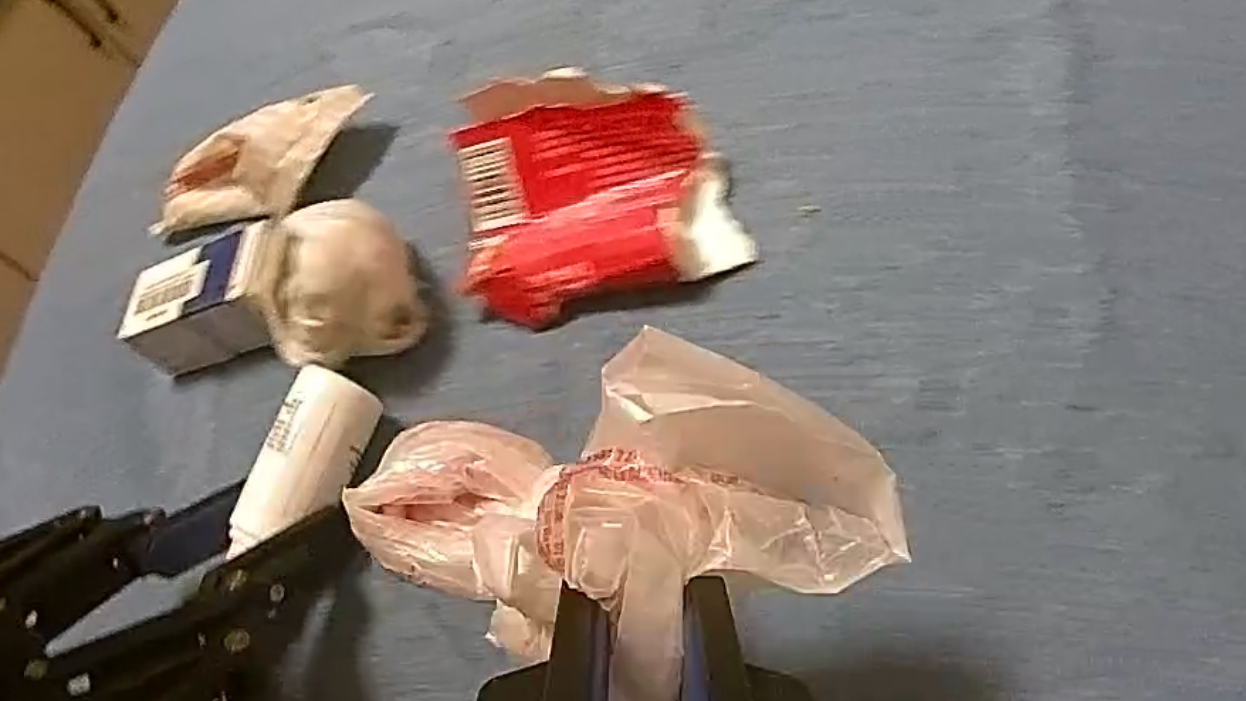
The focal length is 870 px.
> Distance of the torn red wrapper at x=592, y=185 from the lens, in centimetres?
~28.9 centimetres
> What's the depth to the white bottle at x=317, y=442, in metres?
~0.250 metres
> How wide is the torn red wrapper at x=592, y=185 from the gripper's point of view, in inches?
~3.4 inches
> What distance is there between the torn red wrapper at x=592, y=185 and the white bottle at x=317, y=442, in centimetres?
~12.3 centimetres
